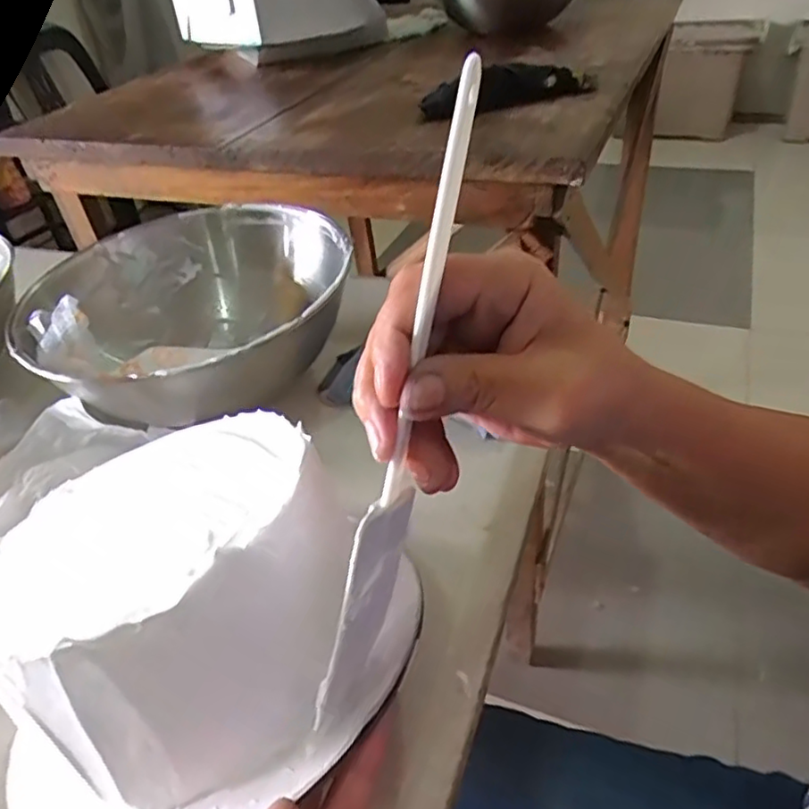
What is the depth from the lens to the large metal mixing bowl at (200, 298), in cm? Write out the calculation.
Edges: (6, 348), (349, 265)
Real size across the line of sight ≈ 28.1 cm
Apparent size = √((349 - 6)² + (348 - 265)²) = 353 px
Focal length ≈ 640 px
Depth = focal length · real size / apparent size = 640 · 28.1 / 353 = 50.9 cm
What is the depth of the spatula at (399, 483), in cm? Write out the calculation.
Edges: (479, 63), (326, 730)
Real size across the line of sight ≈ 23.5 cm
Apparent size = √((479 - 326)² + (730 - 63)²) = 684 px
Depth = focal length · real size / apparent size = 640 · 23.5 / 684 = 22.0 cm
